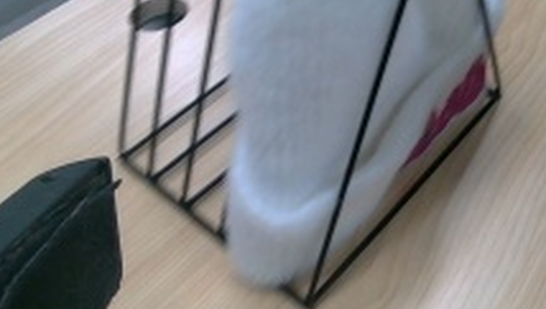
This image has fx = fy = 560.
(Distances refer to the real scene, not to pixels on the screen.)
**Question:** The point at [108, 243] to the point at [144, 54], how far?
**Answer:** 354 millimeters

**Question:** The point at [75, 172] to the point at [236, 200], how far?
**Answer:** 159 millimeters

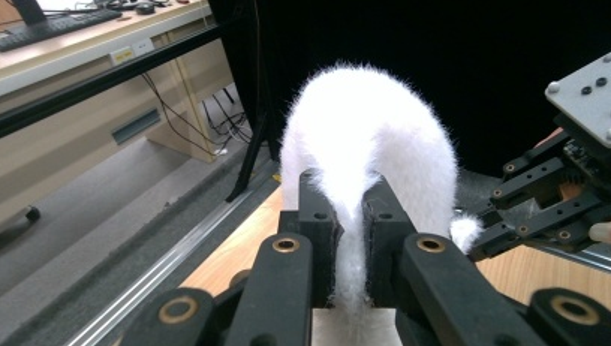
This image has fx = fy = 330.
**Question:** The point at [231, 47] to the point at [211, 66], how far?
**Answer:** 283 millimeters

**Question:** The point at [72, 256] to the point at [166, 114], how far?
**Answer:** 685 millimeters

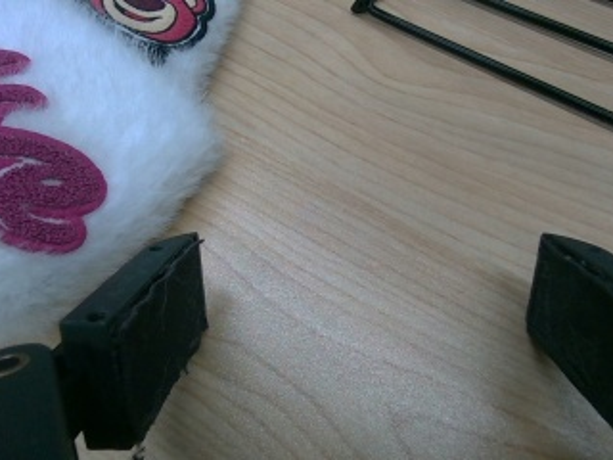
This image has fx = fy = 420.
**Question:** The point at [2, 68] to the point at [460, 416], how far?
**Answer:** 156 millimeters

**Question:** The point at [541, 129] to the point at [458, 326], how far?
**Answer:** 72 millimeters

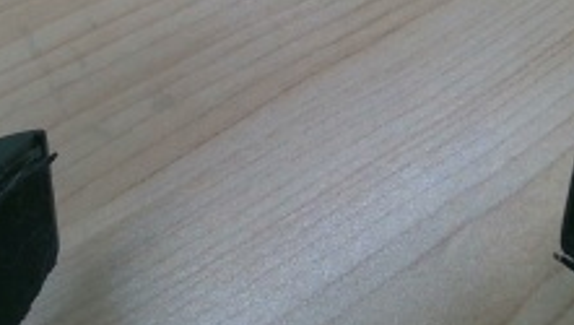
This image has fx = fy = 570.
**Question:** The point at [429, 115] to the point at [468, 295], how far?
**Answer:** 42 millimeters

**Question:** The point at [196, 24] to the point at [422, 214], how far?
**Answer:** 74 millimeters

